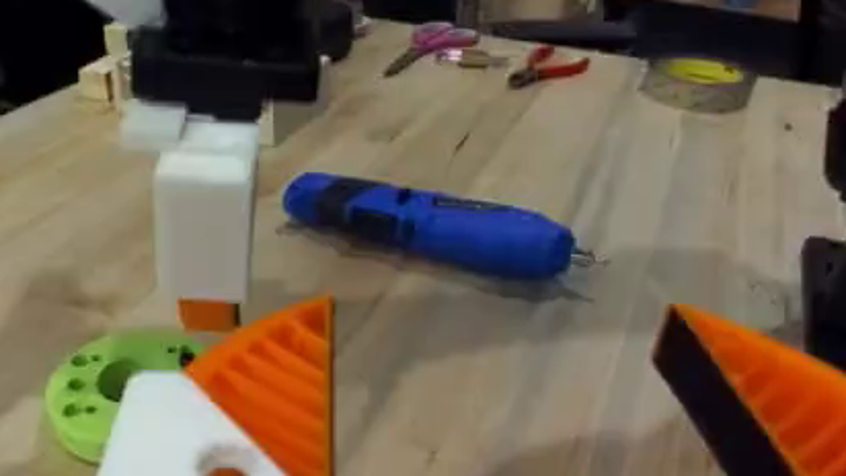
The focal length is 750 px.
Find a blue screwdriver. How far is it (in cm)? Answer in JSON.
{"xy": [500, 241], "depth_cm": 48.2}
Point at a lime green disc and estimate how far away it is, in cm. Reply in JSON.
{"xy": [89, 378], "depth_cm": 39.0}
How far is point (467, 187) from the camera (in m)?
0.62
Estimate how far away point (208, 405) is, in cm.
14.6
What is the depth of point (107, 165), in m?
0.65
